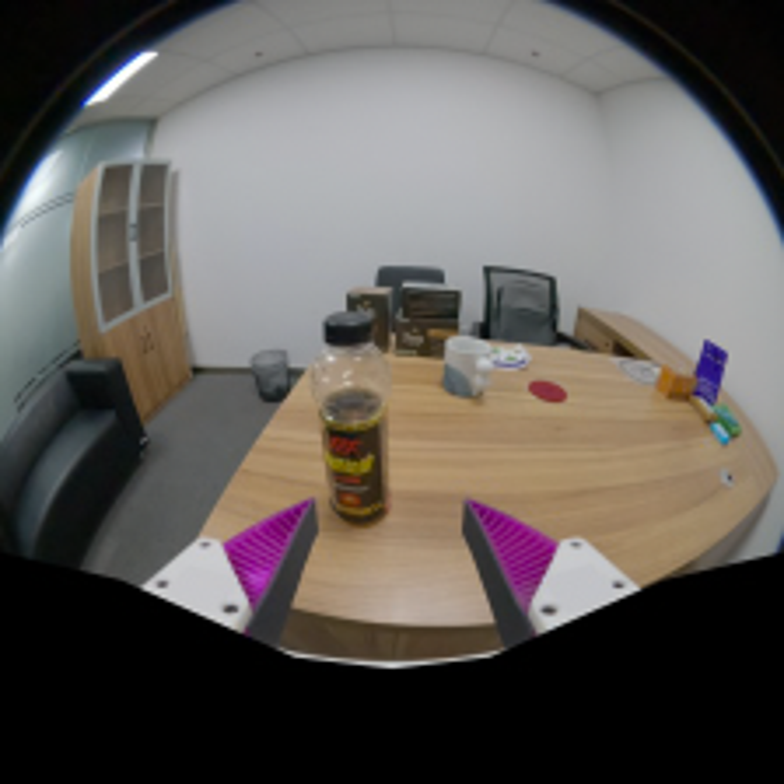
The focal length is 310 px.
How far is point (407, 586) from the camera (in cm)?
25.8
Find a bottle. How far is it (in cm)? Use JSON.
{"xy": [348, 376], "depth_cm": 23.6}
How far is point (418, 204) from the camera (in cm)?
158.4
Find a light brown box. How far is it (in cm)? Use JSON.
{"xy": [372, 299], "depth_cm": 68.3}
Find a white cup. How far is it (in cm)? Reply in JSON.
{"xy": [467, 362], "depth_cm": 54.3}
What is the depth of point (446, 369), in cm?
58.3
